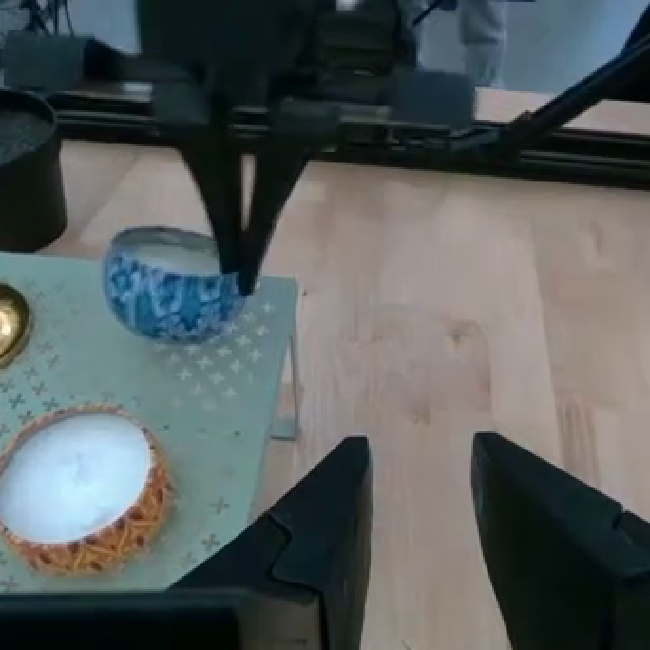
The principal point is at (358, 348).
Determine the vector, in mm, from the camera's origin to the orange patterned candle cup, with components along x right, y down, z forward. -100, 49, 221
